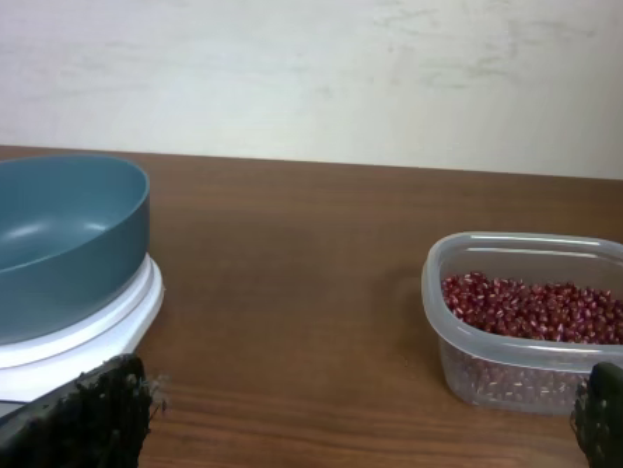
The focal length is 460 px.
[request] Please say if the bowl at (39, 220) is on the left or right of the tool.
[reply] Left.
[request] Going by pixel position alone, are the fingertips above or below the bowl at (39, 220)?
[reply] Below.
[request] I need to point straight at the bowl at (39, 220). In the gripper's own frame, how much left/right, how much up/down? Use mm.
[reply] Left 268mm, down 84mm.
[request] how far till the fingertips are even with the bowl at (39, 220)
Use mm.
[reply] 255mm.
